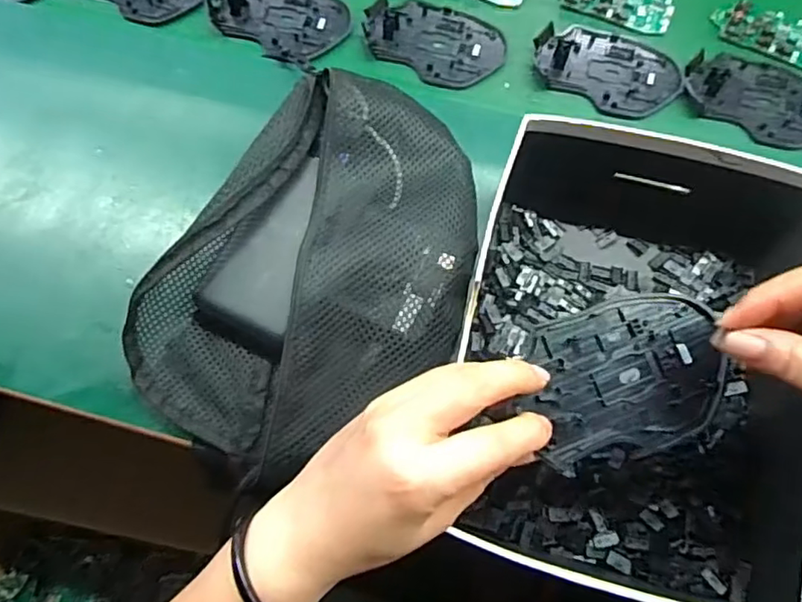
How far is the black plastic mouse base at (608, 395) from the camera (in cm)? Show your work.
Endpoints: (517, 411), (724, 353)
Actual span ~ 10.7 cm
Span in pixels = sqrt((724 - 517)**2 + (411 - 353)**2) = 215 px
Focal length ~ 590 px
Depth = focal length * actual span / span in pixels = 590 * 10.7 / 215 = 29.4 cm
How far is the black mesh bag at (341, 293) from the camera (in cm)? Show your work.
Endpoints: (443, 124), (194, 437)
Actual span ~ 26.4 cm
Span in pixels = sqrt((443 - 194)**2 + (437 - 124)**2) = 400 px
Depth = focal length * actual span / span in pixels = 590 * 26.4 / 400 = 38.9 cm
